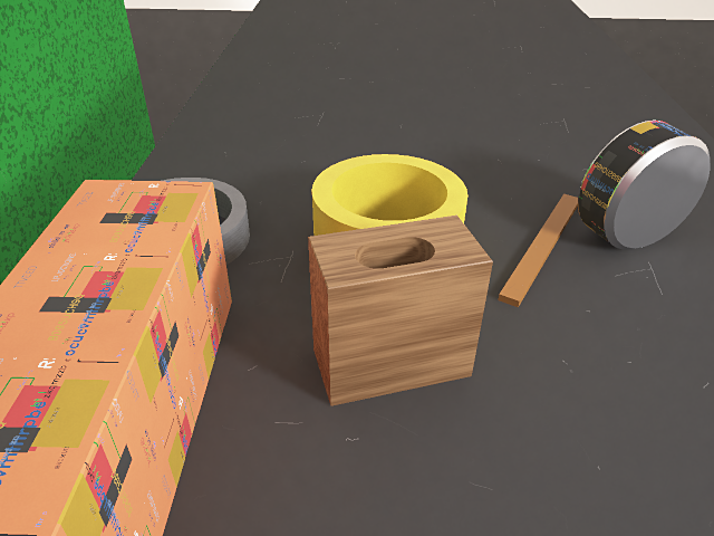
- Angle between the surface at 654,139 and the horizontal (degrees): 17
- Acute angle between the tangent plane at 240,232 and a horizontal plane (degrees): 90
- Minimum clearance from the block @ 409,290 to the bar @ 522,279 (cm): 4.5
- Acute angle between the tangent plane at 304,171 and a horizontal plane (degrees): 0
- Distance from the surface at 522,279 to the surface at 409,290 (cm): 13.8
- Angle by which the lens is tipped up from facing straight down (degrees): 53
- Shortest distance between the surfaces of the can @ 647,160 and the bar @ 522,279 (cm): 1.5
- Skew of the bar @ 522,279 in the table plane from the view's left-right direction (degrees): 59
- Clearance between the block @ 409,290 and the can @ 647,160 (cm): 12.8
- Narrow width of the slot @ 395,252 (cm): 2.1
